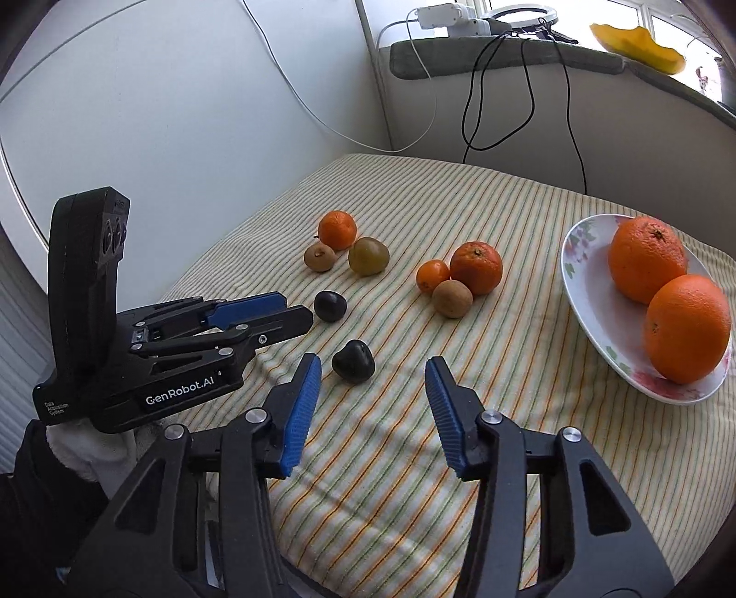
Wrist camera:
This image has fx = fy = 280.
Taking depth into account, the dark plum at 330,305 and the white plate at 584,294 are 182mm apart.
In reality, the dark plum at 330,305 is 25mm wide.
